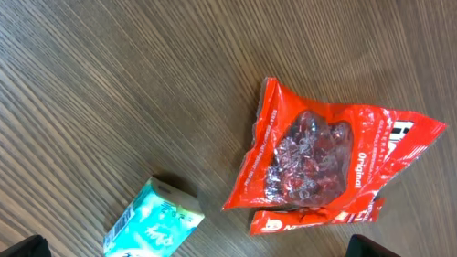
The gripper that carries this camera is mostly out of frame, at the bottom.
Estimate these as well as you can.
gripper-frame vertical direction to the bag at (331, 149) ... down
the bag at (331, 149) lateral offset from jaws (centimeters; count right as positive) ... 10
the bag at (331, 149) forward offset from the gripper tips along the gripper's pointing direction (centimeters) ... 13
